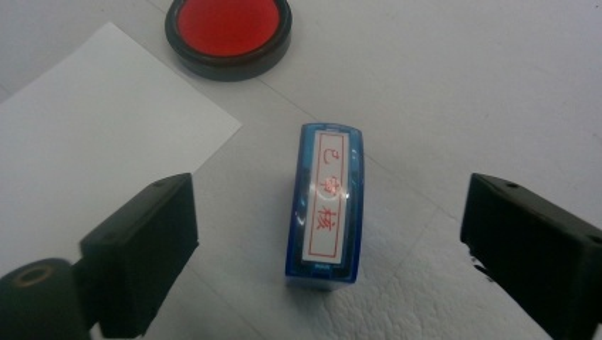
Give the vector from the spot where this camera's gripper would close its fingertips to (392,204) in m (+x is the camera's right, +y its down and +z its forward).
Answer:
(0.034, 0.010, 0.033)

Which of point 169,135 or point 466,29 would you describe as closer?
point 169,135

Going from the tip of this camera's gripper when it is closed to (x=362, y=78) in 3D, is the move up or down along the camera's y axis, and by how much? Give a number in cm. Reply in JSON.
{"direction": "up", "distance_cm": 5.7}

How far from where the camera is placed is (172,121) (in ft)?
0.52

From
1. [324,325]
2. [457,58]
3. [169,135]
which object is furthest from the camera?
[457,58]

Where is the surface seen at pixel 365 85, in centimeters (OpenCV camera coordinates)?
(3.6, -4.6, 16.9)

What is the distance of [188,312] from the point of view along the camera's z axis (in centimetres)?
12.7

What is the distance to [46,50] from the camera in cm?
17.4

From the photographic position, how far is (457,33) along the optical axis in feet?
0.61

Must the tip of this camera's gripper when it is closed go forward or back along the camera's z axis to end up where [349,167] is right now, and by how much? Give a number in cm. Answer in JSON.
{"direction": "back", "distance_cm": 2.3}

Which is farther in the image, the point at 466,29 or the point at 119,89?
the point at 466,29

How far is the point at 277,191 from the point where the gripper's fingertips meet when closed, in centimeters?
3.9

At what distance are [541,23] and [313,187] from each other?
0.666ft

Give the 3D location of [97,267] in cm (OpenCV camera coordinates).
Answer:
(-4.0, 2.0, 6.1)

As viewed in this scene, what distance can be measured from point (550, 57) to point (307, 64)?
5.63 inches

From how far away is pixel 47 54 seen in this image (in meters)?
0.17

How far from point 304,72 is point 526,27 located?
0.14 meters

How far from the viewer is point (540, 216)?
6.6 cm

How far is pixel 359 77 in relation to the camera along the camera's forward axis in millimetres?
171

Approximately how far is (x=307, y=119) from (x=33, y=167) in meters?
0.14

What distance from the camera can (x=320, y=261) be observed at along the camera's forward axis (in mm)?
81

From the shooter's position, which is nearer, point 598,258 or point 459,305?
point 598,258

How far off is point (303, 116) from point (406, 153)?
0.06 m

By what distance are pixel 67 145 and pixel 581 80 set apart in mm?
280

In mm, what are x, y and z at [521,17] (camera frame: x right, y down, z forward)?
(138, -95, 191)

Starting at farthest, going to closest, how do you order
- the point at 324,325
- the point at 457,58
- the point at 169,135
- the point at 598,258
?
the point at 457,58 > the point at 169,135 > the point at 324,325 > the point at 598,258

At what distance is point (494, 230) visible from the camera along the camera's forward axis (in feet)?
0.26
